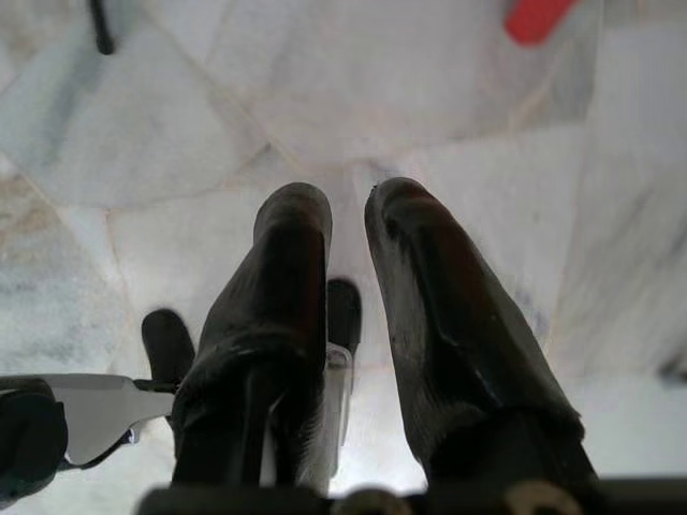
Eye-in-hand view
The distance between the lens and point <493, 230> is 680 mm.
The straight-line distance between point <624, 243> and point <84, 174> is 854 mm.
Point <624, 243> sits 679 mm from the camera.
The camera is separated from point <274, 151> by 671 mm.
